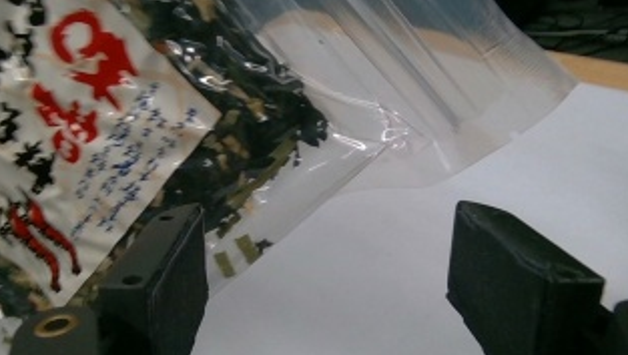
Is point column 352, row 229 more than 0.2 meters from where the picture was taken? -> Yes
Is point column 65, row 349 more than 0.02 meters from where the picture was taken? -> Yes
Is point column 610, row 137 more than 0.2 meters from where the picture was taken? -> Yes
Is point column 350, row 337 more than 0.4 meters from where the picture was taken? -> No
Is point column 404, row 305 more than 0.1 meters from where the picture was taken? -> Yes
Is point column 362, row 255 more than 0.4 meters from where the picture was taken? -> No
